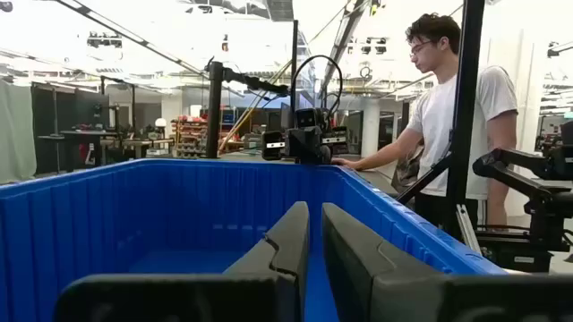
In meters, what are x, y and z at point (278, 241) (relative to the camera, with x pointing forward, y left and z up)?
(0.073, 0.003, -0.019)

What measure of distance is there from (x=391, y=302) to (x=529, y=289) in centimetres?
2.0

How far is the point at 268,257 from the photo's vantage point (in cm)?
6.4

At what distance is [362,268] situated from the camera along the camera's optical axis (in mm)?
62

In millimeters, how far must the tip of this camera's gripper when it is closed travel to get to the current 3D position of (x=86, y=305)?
82

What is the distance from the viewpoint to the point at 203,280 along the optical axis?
0.035 m

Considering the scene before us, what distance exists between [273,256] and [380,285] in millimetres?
23

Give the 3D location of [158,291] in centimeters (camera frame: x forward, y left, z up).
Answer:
(3.5, 1.6, -1.5)

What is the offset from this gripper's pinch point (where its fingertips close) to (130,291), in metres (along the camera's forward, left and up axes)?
(-0.075, 0.029, 0.004)

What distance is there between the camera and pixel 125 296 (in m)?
0.035

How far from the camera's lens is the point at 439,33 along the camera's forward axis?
0.900 metres

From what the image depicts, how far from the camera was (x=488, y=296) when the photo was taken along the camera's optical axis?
0.035 meters

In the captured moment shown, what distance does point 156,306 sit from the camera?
3.6 centimetres

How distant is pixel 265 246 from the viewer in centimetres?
7.0

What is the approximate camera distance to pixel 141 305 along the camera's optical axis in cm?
3.6

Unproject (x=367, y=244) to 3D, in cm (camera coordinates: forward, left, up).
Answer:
(7.1, -1.9, -2.0)

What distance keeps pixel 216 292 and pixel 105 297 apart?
14mm

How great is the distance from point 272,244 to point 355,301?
23mm
